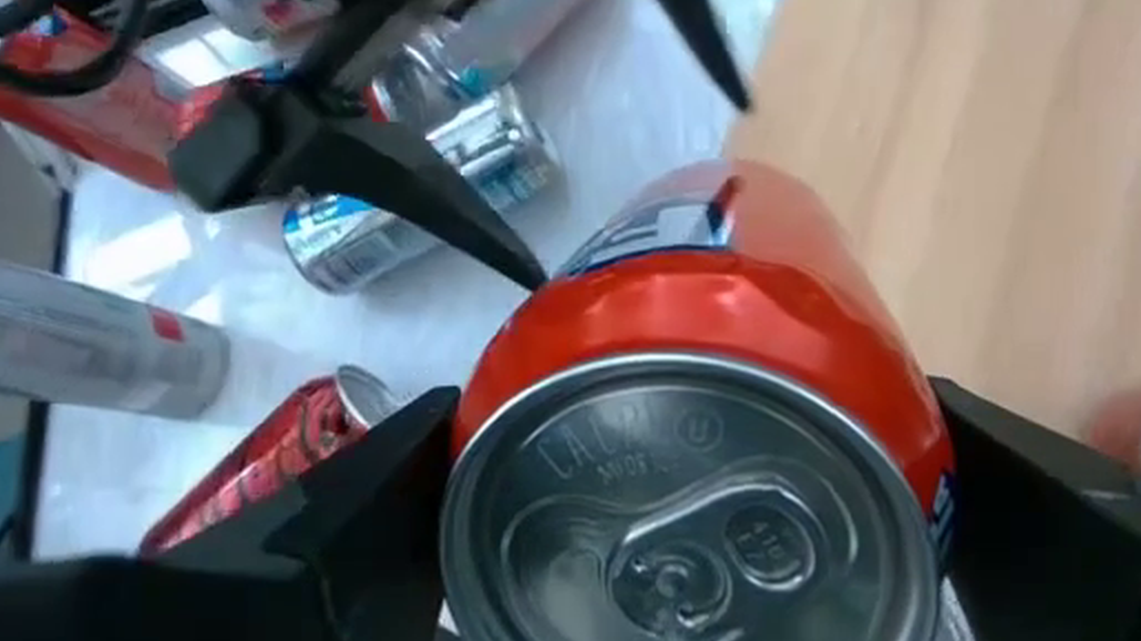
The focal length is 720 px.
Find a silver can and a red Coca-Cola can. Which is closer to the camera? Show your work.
Silver can: pixel (692, 551), depth ≈ 8.0 cm
Red Coca-Cola can: pixel (342, 404), depth ≈ 30.3 cm
Depths: 8.0 < 30.3
Closer to the camera: silver can
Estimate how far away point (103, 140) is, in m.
0.385
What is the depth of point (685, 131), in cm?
36.7
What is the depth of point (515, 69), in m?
0.409
